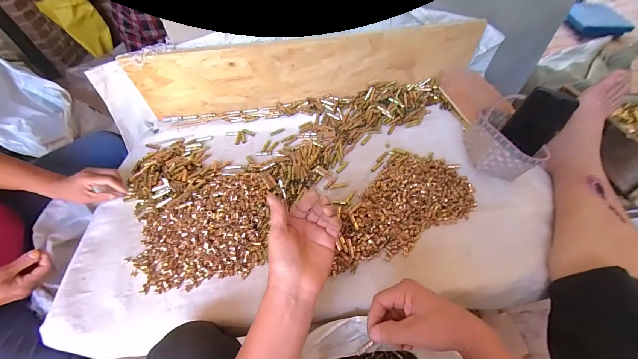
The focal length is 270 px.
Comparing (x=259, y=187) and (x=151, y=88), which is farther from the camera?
(x=151, y=88)

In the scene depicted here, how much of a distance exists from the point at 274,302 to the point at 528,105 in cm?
55.7

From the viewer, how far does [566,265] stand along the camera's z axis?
446 millimetres

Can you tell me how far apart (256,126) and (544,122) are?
652 mm

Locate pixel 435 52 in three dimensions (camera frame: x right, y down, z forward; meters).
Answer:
(0.310, -0.339, 0.722)

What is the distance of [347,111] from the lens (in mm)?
768

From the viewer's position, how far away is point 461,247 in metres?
0.518

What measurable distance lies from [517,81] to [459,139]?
1.117 feet

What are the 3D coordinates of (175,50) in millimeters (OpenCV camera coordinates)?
(-354, -317, 666)

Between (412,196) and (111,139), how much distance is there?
2.748ft

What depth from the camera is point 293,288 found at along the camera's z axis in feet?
1.093

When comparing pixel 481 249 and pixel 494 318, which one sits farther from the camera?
pixel 494 318

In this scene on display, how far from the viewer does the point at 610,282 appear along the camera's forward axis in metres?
0.371

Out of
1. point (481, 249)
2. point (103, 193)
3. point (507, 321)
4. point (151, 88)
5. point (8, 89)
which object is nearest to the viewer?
point (481, 249)

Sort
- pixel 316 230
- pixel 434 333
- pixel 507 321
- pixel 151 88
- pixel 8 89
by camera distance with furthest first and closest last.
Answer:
pixel 8 89 → pixel 507 321 → pixel 151 88 → pixel 316 230 → pixel 434 333

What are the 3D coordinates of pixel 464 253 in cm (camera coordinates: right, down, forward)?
(27.6, 14.0, 51.3)

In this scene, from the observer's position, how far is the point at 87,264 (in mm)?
521

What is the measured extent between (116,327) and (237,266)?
0.214 metres

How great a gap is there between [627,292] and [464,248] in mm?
206

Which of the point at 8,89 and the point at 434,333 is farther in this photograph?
the point at 8,89

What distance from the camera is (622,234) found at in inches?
16.67

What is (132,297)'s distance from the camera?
484 millimetres

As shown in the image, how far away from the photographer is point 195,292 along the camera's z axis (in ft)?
1.564
